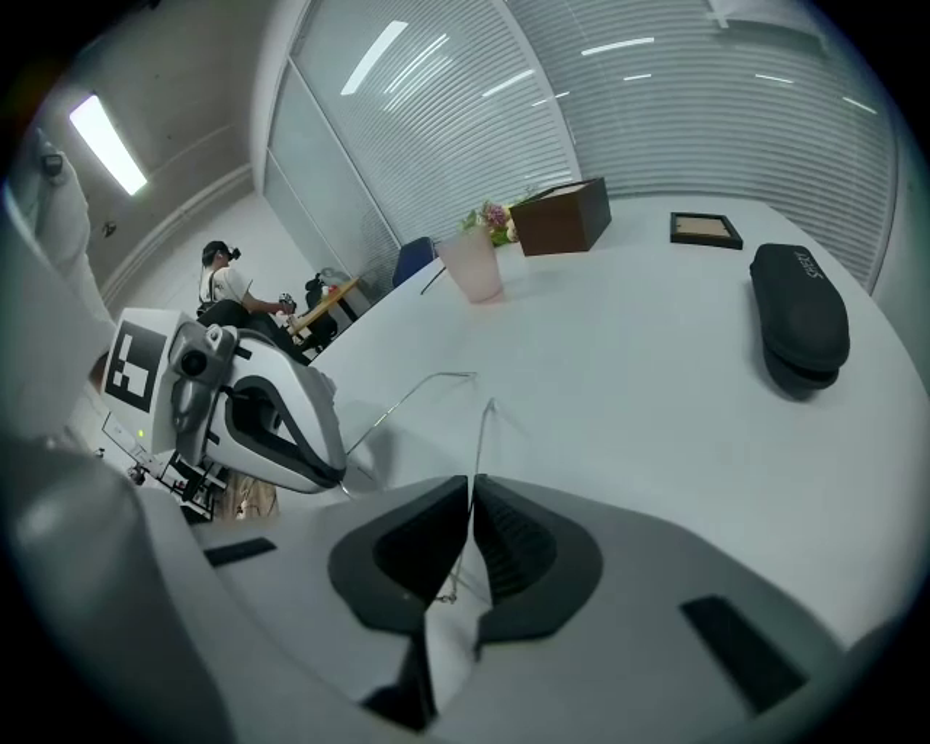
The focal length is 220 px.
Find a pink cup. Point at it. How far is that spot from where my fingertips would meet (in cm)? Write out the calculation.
Where the fingertips would meet: pixel (457, 473), depth ≈ 10.7 cm
Pink cup: pixel (475, 263), depth ≈ 28.0 cm
Ahead = object depth − fingertip depth = 28.0 − 10.7 = 17.3 cm
Right of the fingertips ≈ 1.4 cm
Down from the fingertips ≈ -19.6 cm
Distance = √(ahead² + right² + down²) = √(17.3² + 1.4² + (-19.6)²) = 26.2 cm
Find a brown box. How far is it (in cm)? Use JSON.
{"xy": [560, 217], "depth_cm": 29.7}
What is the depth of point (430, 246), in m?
1.055
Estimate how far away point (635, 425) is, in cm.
11.9
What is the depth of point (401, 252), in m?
1.211
